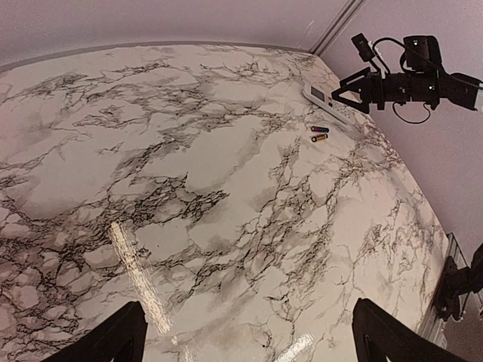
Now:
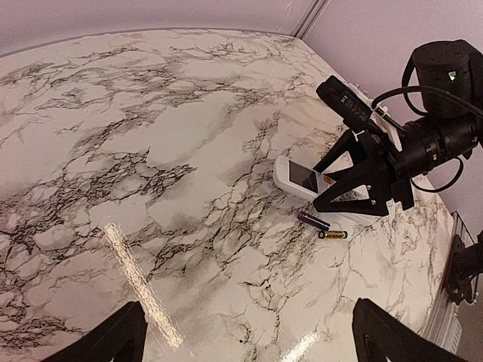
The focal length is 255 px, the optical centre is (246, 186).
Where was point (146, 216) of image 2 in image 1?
[187, 238]
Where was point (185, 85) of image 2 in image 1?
[216, 108]
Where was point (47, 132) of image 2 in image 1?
[87, 151]
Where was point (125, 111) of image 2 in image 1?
[163, 133]
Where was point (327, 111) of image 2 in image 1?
[341, 136]
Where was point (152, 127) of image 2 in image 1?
[189, 152]
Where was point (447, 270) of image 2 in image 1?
[438, 289]
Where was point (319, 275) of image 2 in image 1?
[328, 291]
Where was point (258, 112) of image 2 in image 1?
[282, 138]
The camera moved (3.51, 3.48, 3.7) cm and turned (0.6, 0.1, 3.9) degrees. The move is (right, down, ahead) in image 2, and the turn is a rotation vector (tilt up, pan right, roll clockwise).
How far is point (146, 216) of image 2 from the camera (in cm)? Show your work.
In image 1: (187, 238)
Lens distortion: too large to triangulate
Depth by eye ~ 22.8 cm
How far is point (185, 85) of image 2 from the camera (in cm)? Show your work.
In image 1: (216, 108)
Lens distortion: too large to triangulate
Depth by eye ~ 34.9 cm
